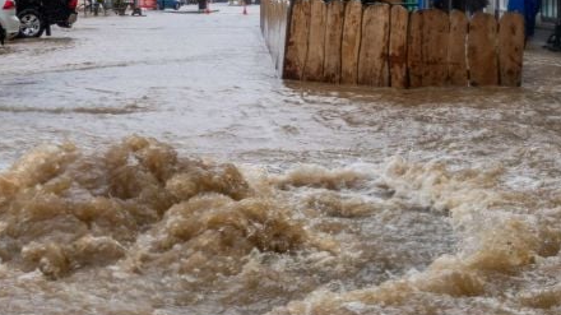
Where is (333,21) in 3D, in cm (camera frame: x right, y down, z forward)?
(63, -163, 1501)

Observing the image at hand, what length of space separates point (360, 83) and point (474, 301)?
1020 cm

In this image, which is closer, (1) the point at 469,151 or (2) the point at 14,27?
(1) the point at 469,151

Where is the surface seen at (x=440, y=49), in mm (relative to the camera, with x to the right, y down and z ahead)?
(1841, -1247, 14533)

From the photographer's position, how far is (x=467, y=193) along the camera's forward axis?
703cm

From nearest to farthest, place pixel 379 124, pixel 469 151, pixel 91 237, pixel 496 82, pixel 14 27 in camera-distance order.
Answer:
pixel 91 237 → pixel 469 151 → pixel 379 124 → pixel 496 82 → pixel 14 27

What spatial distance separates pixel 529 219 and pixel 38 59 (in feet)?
46.9

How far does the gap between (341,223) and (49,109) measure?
589 centimetres

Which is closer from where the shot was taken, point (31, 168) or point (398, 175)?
point (31, 168)

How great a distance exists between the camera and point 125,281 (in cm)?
511

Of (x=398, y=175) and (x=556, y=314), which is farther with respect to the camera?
(x=398, y=175)

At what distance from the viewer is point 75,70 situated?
1686cm

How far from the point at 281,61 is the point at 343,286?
11210 mm

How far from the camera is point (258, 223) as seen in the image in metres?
5.84

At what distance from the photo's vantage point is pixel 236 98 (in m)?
13.0

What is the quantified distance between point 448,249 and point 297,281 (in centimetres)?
93

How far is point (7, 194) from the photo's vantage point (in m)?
6.33

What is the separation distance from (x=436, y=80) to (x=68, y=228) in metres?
9.33

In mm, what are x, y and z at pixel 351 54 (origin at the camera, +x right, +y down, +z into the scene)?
(839, -1227, 14942)

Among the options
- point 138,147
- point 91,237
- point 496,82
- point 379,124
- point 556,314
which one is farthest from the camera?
point 496,82

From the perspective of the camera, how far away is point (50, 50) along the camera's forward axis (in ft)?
73.0

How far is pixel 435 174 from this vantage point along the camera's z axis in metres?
7.58

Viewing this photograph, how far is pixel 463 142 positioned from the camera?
9.54m
